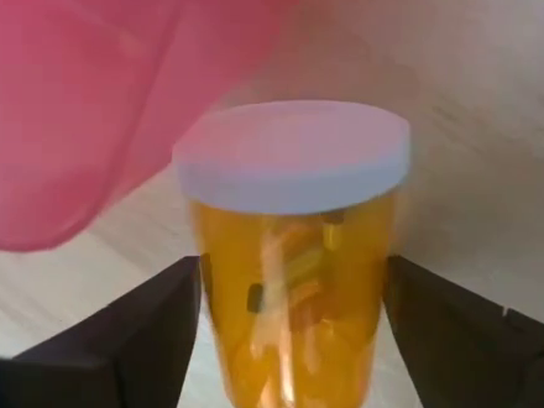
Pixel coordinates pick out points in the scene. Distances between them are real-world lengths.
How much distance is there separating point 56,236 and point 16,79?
53mm

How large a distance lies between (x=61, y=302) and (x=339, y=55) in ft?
0.44

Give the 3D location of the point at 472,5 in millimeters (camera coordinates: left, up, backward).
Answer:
(-39, 38, -78)

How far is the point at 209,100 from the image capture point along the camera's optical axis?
0.10 m

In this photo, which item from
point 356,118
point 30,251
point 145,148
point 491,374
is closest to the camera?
point 491,374

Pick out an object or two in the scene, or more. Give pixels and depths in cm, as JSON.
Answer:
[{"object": "red basket", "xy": [11, 109], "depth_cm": 12.1}, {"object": "bottle", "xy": [289, 257], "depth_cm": 8.8}]

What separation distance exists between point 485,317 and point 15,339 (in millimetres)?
183

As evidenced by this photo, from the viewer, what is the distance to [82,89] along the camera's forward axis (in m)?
0.11

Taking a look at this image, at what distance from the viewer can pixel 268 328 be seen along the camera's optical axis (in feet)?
0.31

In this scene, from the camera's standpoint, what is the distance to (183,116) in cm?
10.4

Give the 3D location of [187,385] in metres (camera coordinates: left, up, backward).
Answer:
(0.032, -0.068, -0.148)

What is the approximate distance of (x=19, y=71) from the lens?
0.11m

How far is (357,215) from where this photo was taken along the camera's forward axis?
8.9 centimetres

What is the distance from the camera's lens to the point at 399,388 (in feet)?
0.40

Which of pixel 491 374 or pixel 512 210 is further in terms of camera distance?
pixel 512 210

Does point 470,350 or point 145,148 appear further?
point 145,148

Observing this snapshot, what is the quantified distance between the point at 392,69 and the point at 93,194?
3.72 inches

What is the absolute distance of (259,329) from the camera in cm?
9.4
